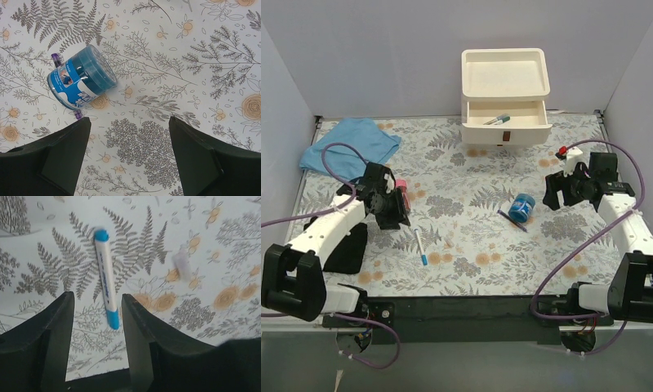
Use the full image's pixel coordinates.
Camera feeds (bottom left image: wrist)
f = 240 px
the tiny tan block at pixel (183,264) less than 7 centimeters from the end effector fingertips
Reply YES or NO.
NO
